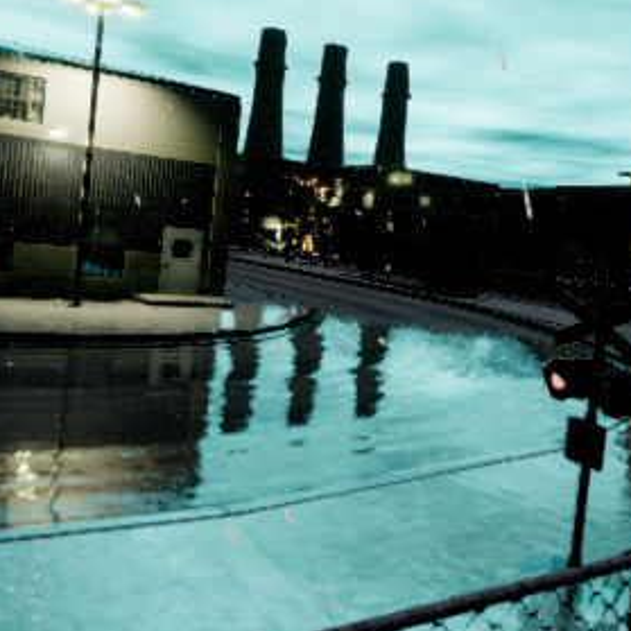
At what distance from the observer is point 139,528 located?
749cm

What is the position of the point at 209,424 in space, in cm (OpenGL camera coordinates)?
(-168, -177, -1244)

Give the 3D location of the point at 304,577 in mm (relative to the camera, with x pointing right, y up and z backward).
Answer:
(-60, -2311, -6643)

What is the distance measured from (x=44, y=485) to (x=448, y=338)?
1884 cm

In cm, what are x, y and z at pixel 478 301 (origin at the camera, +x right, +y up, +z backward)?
(970, 80, -4179)

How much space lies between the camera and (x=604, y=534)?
8.03 metres

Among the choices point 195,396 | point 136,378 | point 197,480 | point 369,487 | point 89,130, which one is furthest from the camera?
point 89,130

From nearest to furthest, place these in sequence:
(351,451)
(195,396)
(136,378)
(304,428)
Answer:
(351,451)
(304,428)
(195,396)
(136,378)

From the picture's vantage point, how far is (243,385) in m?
15.6

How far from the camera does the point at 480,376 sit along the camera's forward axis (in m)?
19.0

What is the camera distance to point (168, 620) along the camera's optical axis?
5.83 m

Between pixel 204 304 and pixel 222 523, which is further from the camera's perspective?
pixel 204 304

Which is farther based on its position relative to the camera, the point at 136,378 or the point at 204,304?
the point at 204,304

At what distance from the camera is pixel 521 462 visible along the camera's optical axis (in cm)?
1061

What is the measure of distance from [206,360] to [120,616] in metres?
12.4

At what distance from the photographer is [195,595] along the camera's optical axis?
6226 mm

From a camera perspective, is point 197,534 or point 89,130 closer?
point 197,534

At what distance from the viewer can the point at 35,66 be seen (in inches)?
978

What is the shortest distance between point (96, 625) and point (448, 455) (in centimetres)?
701

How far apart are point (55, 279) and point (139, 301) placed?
9.30 ft

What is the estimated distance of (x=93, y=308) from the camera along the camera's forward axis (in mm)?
23846

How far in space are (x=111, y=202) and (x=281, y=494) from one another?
2008cm

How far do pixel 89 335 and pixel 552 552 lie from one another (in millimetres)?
13899
